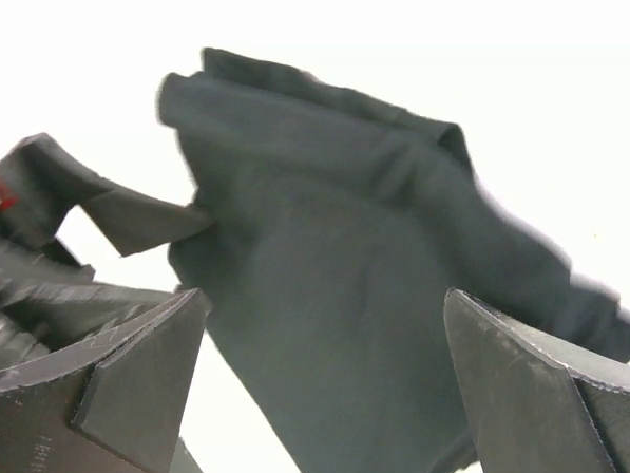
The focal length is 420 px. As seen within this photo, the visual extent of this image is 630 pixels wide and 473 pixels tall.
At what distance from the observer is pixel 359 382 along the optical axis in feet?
0.719

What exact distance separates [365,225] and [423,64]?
3.32 inches

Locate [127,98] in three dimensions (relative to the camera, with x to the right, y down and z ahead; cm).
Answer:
(-17.7, -13.0, 39.8)

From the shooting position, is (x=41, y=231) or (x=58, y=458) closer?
(x=58, y=458)

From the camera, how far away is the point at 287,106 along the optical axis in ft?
0.733

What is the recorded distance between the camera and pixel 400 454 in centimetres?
20.2

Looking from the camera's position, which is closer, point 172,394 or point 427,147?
point 172,394

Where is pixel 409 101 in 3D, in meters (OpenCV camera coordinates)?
(0.049, -0.069, 0.214)

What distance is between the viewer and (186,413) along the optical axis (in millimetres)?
430

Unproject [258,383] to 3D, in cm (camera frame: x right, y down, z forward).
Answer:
(-3.8, 9.8, 27.5)

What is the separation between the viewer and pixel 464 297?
0.129 m

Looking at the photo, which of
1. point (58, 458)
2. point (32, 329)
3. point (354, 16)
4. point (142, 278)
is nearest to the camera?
point (58, 458)

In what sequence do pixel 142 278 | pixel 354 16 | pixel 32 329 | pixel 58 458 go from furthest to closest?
pixel 142 278
pixel 354 16
pixel 32 329
pixel 58 458

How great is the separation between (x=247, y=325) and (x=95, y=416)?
200mm

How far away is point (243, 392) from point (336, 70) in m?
0.268

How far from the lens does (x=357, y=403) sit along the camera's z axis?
0.723 ft

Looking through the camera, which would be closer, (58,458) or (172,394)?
(58,458)

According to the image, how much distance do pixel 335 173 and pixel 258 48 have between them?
0.402 ft

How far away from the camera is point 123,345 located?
0.093 meters

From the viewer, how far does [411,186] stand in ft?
0.612

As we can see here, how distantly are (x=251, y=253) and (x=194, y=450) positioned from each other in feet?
0.926

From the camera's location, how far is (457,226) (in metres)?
0.169

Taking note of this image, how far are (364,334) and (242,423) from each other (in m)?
0.211
